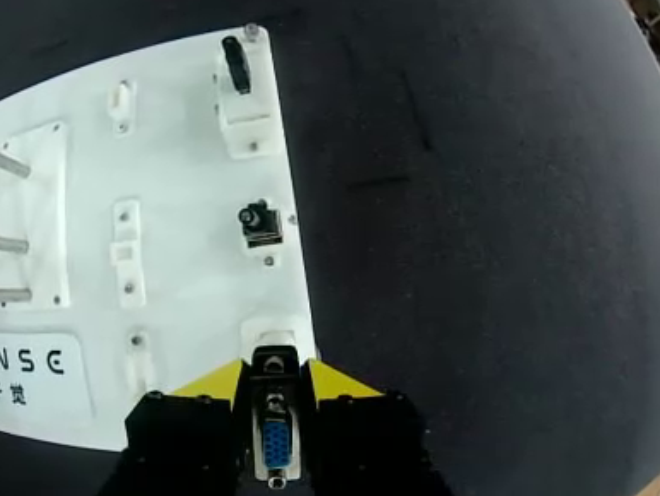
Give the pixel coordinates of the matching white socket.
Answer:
[274,330]

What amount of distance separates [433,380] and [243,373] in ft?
0.419

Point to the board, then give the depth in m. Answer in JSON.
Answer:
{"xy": [194, 177], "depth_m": 0.184}

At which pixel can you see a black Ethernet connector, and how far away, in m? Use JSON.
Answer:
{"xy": [262, 221], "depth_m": 0.164}

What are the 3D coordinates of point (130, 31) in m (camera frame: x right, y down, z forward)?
(-0.140, -0.157, 0.197)

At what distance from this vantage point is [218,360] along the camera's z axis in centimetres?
17.7

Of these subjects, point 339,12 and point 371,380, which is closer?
point 371,380

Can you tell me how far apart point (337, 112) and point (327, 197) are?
53 mm

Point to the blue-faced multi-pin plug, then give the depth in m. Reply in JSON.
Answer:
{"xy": [274, 440], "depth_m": 0.099}

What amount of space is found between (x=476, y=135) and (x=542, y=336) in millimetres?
136

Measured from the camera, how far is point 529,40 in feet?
0.740

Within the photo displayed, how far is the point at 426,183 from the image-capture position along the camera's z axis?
205mm

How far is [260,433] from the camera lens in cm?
10.1

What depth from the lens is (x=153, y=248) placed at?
0.179 metres

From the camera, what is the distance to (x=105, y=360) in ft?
0.556

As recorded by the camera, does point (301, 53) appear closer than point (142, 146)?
No

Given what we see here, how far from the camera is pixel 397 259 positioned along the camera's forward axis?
199 mm

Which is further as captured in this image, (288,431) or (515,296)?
(515,296)

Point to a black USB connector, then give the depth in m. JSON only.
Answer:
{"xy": [229, 62], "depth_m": 0.146}

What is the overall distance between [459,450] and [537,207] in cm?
16.2

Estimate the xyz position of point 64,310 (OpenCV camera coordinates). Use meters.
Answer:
(-0.155, 0.039, 0.169)

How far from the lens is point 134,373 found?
0.170 meters
